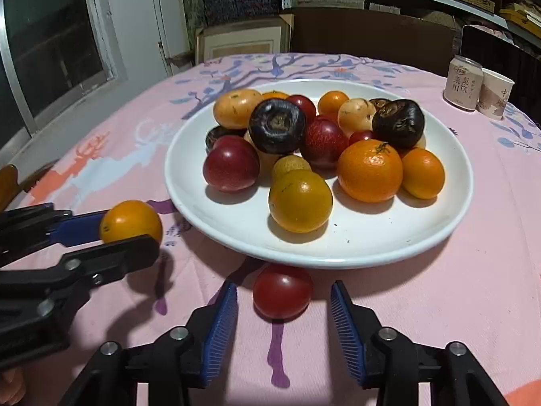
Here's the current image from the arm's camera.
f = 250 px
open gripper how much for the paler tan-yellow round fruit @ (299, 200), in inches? I'd estimate 1.5 in.
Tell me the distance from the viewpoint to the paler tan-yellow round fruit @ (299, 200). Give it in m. Around 0.134 m.
